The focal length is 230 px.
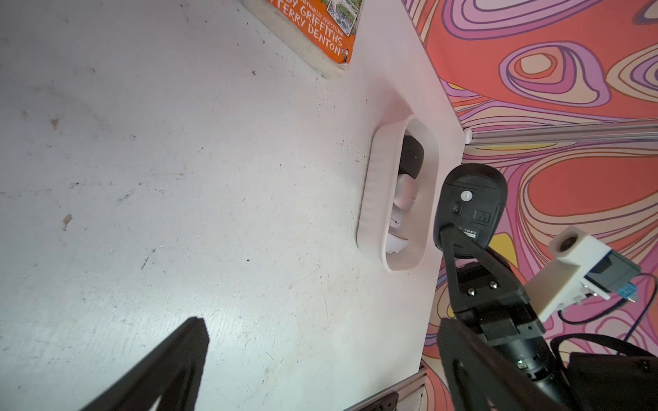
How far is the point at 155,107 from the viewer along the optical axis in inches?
7.48

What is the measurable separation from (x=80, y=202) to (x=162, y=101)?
93 millimetres

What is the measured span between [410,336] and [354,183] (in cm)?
45.8

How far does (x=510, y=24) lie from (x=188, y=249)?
645 mm

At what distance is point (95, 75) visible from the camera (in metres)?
0.165

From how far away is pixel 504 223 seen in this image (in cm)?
71.0

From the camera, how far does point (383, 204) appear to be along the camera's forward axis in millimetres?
355

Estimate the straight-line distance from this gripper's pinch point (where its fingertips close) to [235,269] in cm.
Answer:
18.8

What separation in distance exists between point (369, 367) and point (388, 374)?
0.332ft

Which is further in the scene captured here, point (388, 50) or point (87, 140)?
point (388, 50)

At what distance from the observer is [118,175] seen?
7.02 inches

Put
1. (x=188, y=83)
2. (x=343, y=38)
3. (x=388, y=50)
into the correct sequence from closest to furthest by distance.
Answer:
1. (x=188, y=83)
2. (x=343, y=38)
3. (x=388, y=50)

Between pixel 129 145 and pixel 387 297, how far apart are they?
48.4 centimetres

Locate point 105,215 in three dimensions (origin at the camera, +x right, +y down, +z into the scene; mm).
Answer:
(-172, 10, 175)

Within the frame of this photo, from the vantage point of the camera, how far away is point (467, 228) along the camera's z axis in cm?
24.5

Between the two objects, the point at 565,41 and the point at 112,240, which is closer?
the point at 112,240

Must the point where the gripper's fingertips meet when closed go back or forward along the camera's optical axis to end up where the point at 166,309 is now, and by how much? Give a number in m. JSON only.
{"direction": "forward", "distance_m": 0.115}

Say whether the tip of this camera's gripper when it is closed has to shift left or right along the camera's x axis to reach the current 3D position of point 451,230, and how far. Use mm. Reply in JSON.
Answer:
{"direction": "right", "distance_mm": 130}

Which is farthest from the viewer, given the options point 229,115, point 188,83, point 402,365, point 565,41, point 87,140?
point 402,365

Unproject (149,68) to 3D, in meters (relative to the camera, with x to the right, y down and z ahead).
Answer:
(-0.146, -0.101, 0.185)

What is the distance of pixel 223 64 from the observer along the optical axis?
223 millimetres

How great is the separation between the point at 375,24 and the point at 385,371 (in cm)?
65.4

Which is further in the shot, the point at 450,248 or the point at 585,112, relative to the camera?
the point at 585,112

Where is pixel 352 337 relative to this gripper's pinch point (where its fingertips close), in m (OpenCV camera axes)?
(0.040, 0.182, 0.323)

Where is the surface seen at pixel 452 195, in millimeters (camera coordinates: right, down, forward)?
(133, -6, 249)

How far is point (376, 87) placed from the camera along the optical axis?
0.399 meters

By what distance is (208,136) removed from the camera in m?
0.220
